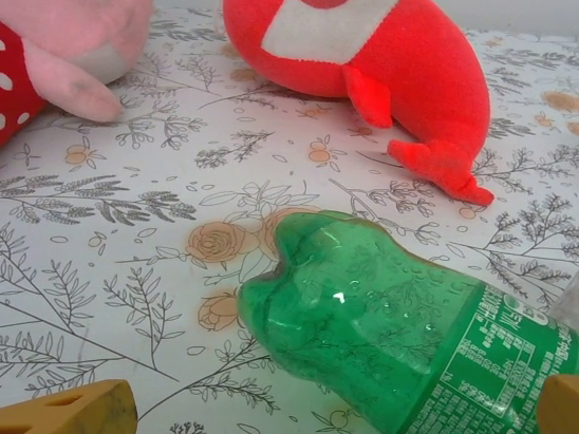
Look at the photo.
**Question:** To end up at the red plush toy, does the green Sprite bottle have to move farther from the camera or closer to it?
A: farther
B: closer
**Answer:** A

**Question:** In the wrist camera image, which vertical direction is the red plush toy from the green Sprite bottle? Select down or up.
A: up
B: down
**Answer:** A

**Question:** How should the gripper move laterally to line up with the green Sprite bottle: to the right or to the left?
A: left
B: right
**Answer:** B

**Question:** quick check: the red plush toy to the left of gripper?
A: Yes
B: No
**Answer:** B

